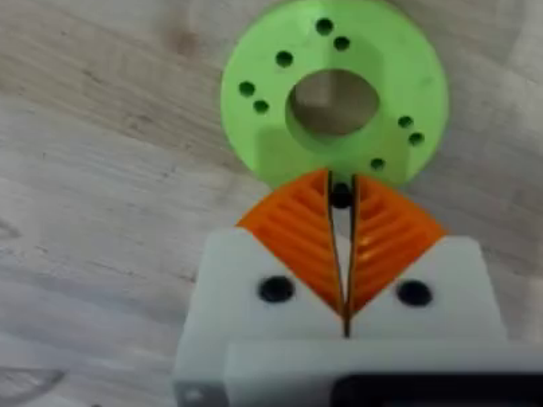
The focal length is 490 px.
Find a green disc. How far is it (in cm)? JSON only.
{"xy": [332, 30], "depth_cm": 17.4}
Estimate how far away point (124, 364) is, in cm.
29.8
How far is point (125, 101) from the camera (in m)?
0.211
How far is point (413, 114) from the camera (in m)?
0.189
